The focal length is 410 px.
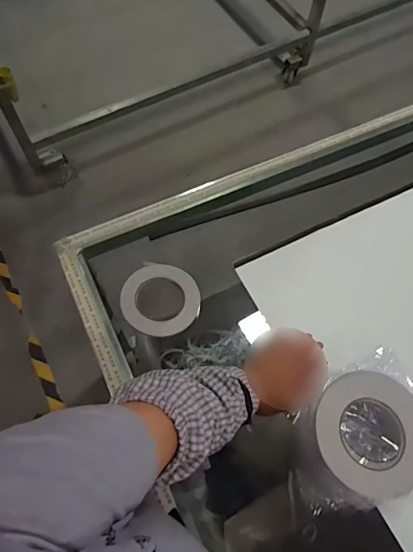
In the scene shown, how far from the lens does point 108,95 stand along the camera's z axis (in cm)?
220.9

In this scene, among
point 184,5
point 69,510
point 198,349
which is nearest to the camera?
point 69,510

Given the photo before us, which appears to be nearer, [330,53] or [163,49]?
[330,53]

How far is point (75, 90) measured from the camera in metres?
2.046

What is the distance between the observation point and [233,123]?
1.798 m

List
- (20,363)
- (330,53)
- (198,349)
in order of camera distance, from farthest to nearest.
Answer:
(330,53)
(20,363)
(198,349)

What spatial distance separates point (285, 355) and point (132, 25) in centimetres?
211.5

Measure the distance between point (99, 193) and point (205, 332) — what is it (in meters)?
0.921

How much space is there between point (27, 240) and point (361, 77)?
1682 mm

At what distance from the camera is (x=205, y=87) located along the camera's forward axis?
179.6 cm

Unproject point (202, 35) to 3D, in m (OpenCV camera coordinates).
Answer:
(-0.021, -1.384, 2.344)

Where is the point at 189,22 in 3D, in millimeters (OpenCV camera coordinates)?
(-93, -1416, 2275)

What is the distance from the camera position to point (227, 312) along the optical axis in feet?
3.668

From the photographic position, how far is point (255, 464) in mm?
974

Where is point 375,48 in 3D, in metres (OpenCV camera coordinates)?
(0.817, -1.102, 1.972)

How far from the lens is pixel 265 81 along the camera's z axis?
2032mm

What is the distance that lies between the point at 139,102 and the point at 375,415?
151.3 cm

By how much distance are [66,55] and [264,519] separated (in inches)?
80.89

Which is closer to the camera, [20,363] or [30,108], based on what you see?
[20,363]

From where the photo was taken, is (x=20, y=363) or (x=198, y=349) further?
(x=20, y=363)

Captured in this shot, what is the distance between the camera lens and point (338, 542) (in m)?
1.220

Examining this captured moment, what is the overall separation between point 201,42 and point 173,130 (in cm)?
99.7

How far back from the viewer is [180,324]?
2.148 feet
